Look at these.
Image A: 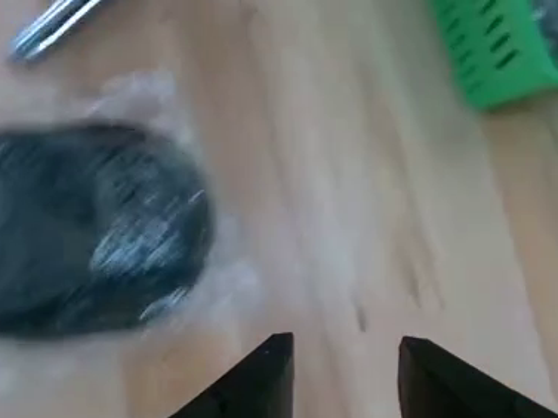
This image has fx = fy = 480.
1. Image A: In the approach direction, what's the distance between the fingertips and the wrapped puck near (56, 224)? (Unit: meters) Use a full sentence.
The wrapped puck near (56, 224) lies ahead of the gripper tips, along the gripper axis, by 0.058 metres.
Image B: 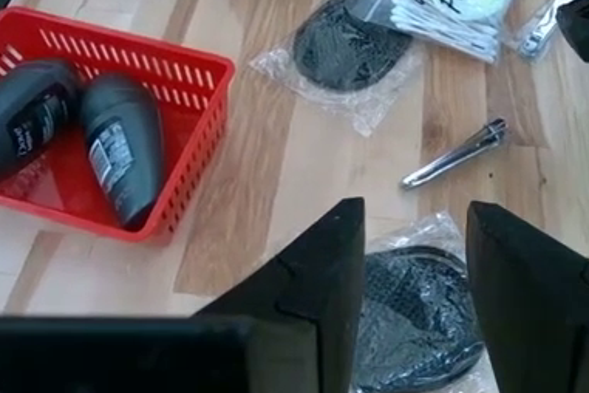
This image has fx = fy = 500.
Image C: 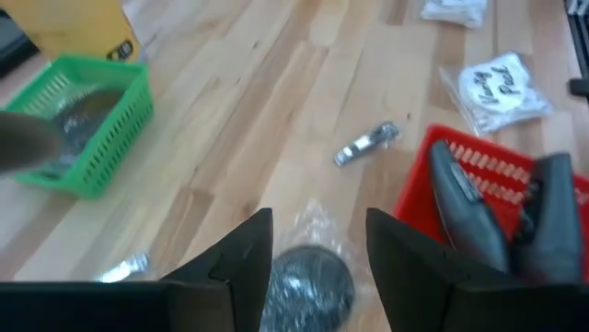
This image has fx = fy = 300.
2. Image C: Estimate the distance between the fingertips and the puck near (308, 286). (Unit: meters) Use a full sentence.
The Euclidean distance from the gripper fingertips to the puck near (308, 286) is 0.150 metres.
